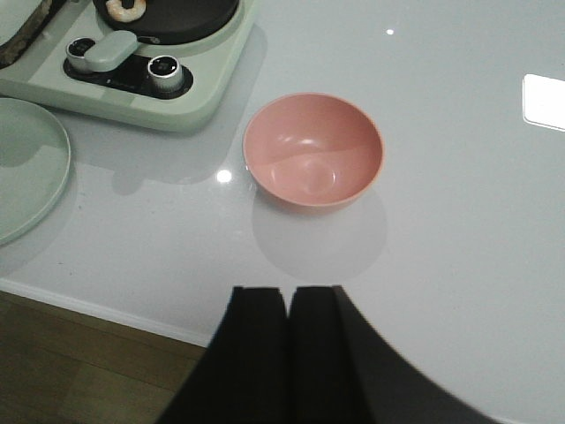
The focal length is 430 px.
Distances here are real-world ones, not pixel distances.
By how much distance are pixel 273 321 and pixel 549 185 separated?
1.537 feet

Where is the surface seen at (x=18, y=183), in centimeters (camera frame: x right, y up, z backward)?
(-25.9, 1.8, -43.5)

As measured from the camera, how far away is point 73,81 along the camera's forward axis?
432 mm

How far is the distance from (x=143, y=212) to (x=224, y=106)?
0.518 feet

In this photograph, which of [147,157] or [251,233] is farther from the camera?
[147,157]

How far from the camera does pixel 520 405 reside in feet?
1.163

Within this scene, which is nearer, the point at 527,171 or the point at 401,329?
the point at 401,329

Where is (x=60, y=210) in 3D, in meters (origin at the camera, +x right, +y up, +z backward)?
(-0.215, -0.009, -0.428)

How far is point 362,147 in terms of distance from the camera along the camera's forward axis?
1.407 feet

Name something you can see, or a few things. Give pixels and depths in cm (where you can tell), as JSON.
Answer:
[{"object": "pink bowl", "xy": [313, 150], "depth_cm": 45.9}, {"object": "shrimp", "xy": [123, 8]}]

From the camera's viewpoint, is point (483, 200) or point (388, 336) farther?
point (483, 200)

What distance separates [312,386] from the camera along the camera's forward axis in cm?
7.7

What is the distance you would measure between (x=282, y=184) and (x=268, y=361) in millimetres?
364

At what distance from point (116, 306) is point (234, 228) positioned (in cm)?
12.6

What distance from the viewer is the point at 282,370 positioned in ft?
0.261

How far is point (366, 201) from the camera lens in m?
0.447

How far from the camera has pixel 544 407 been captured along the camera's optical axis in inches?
13.92

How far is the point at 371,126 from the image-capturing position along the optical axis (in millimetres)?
420
